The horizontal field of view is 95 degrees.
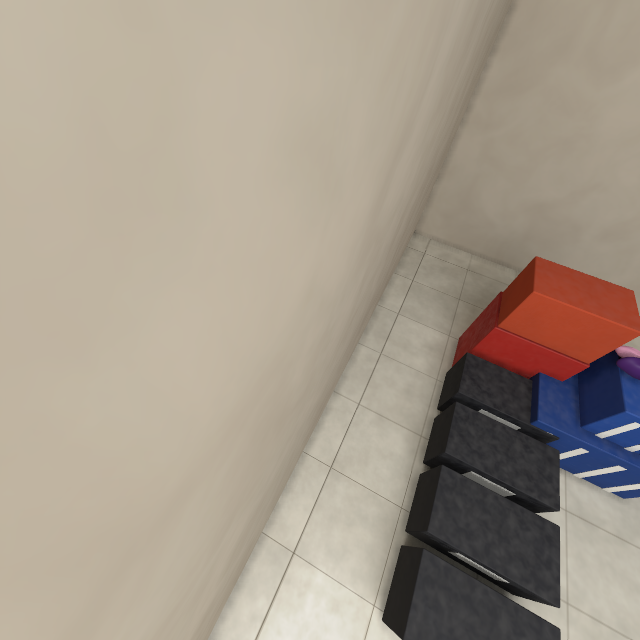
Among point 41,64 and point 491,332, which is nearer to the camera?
point 41,64

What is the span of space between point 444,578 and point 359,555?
415mm

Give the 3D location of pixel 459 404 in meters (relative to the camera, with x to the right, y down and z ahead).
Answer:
(0.771, 0.467, 1.613)

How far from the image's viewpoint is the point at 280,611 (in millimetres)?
1289

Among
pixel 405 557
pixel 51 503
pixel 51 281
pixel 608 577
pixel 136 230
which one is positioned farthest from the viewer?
pixel 608 577

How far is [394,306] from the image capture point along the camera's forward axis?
238.0 centimetres

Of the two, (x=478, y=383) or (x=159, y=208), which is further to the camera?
(x=478, y=383)

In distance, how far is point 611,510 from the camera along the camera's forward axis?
5.398ft

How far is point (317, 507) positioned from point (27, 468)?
66.24 inches

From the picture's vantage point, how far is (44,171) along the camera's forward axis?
0.282ft

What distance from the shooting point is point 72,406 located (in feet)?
0.42

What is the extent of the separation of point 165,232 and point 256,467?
0.57 m

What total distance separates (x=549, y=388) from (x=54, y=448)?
2.11 meters

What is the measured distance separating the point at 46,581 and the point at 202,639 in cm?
134.6

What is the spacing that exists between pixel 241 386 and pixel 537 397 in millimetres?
1879

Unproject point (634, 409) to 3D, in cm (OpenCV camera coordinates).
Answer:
(143.6, 40.9, 133.3)

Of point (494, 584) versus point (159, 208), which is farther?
point (494, 584)

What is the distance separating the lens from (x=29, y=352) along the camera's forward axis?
4.07 inches

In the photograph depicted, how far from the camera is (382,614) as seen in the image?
1.31 metres

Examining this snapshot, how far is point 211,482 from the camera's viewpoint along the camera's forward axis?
0.36 metres

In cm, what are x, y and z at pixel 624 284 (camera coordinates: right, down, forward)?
(254.7, -29.7, 244.2)

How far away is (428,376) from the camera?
80.11 inches

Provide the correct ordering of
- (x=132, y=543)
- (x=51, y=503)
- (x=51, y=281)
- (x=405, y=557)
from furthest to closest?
(x=405, y=557) > (x=132, y=543) > (x=51, y=503) > (x=51, y=281)
